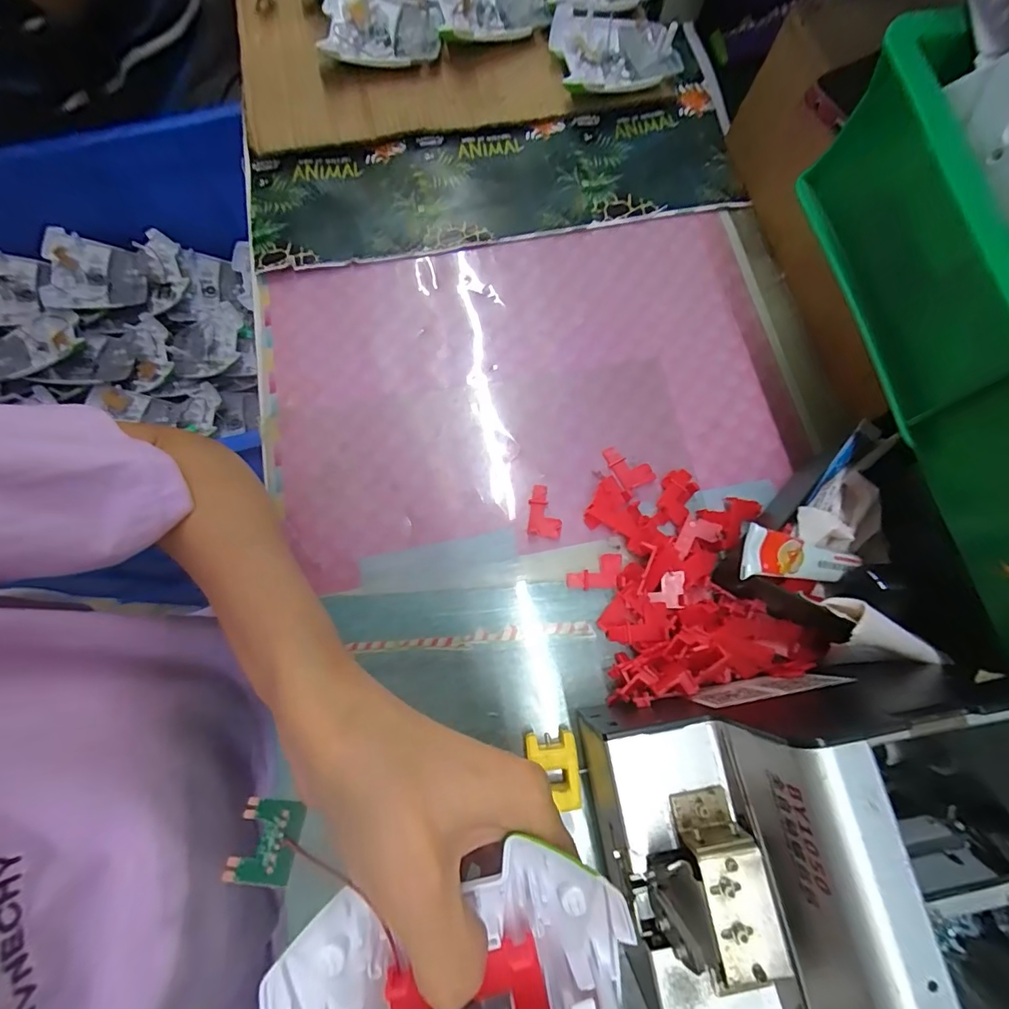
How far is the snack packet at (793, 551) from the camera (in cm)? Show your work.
Opposite edges: (741, 556), (861, 561)
True span: about 6.8 cm
Span in the image = sqrt((861 - 741)^2 + (561 - 556)^2) = 120 px
Focal length: about 470 px
Distance from the camera = focal length * true span / span in the image = 470 * 6.8 / 120 = 26.6 cm
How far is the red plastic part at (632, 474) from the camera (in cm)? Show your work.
Opposite edges: (602, 450), (633, 495)
True span: about 3.9 cm
Span in the image = sqrt((633 - 602)^2 + (495 - 450)^2) = 55 px
Distance from the camera = focal length * true span / span in the image = 470 * 3.9 / 55 = 33.3 cm
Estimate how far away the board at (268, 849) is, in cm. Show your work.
Opposite edges: (275, 798), (253, 886)
True span: about 3.1 cm
Span in the image = sqrt((275 - 253)^2 + (886 - 798)^2) = 91 px
Distance from the camera = focal length * true span / span in the image = 470 * 3.1 / 91 = 16.0 cm
